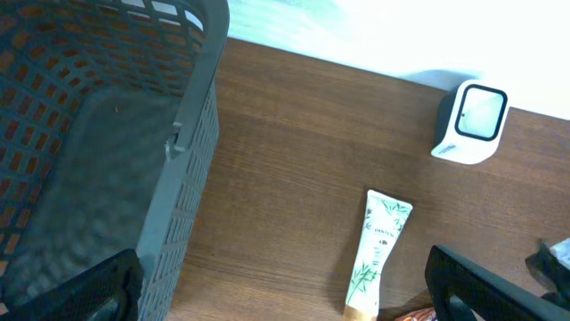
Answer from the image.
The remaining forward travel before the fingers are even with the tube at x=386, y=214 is 325 mm.
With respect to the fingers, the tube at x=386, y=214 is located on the right.
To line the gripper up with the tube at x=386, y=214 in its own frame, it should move 167 mm right and 219 mm down.
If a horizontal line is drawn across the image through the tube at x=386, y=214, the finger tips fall below it.
